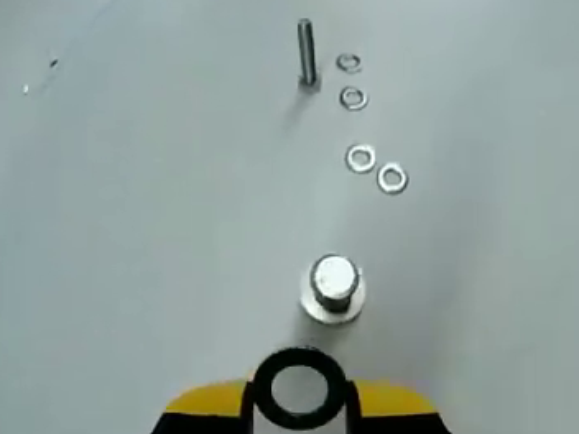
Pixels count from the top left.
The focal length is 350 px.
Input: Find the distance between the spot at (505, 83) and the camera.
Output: The camera is separated from the spot at (505, 83) by 22.9 cm.
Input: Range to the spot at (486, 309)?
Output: As far as I can tell, the spot at (486, 309) is 18.2 cm from the camera.
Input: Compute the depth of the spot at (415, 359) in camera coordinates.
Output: In this image, the depth of the spot at (415, 359) is roughly 17.9 cm.
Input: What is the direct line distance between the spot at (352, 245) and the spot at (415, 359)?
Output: Measured in 3D, the distance from the spot at (352, 245) to the spot at (415, 359) is 7.7 cm.
